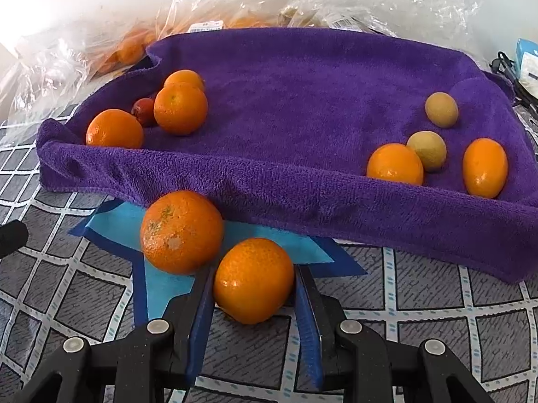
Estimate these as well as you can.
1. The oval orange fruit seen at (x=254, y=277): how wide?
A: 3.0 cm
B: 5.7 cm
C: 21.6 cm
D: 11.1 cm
A
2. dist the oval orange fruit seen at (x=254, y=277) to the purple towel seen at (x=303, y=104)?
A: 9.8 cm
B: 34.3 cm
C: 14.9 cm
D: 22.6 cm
C
